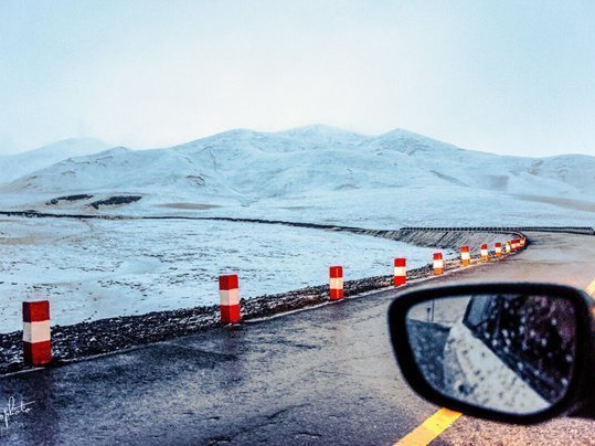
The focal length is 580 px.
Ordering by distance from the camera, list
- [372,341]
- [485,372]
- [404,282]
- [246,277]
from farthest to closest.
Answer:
[246,277] > [404,282] > [372,341] > [485,372]

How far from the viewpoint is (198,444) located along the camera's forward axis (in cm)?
382

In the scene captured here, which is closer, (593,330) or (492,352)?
(593,330)

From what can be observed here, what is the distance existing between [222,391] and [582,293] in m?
4.04

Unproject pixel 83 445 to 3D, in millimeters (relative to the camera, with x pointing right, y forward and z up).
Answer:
(-1435, 3859, -1491)

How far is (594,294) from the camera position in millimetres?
10733

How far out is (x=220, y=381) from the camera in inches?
214

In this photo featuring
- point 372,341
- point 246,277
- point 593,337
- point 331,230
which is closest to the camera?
point 593,337

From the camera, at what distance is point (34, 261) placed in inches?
1100

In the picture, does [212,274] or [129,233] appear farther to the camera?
[129,233]

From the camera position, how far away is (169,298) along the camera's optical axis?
55.0 ft

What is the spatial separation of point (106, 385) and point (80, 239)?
42.3 m

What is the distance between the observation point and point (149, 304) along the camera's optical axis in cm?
1586

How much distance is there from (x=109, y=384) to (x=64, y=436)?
4.42ft

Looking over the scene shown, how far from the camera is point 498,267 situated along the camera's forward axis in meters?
17.3

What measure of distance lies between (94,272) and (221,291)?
56.3 ft

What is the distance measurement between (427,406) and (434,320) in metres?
2.76

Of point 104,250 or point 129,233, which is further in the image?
point 129,233

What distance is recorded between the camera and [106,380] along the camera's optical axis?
5550 mm

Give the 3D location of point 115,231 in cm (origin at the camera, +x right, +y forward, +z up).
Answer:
(-1701, 5382, -78)

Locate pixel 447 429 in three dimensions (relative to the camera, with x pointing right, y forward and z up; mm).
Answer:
(1043, 4023, -1439)

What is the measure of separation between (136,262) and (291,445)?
26416mm

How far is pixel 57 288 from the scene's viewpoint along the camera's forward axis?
62.5ft
